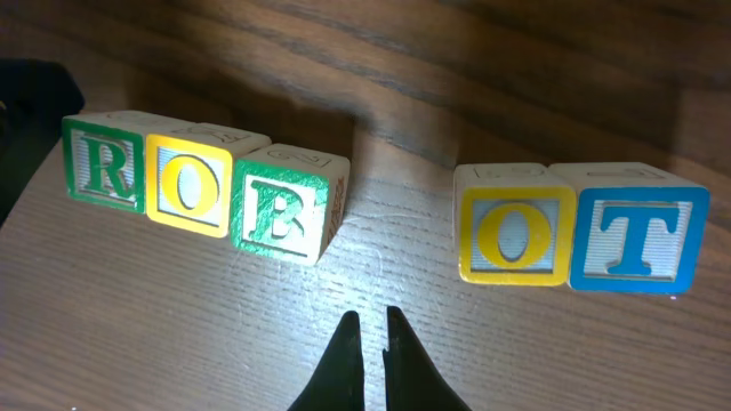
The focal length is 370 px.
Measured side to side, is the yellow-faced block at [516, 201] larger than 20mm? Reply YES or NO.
YES
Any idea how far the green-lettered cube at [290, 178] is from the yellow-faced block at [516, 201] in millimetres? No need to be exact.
63
